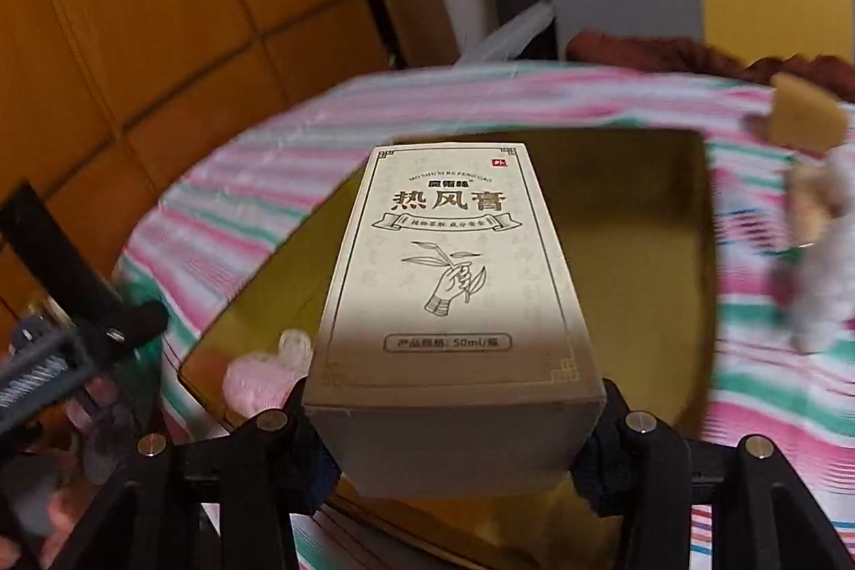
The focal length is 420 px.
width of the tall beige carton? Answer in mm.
54
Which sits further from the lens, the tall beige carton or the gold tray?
gold tray
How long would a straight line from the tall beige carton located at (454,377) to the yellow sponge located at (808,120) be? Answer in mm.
358
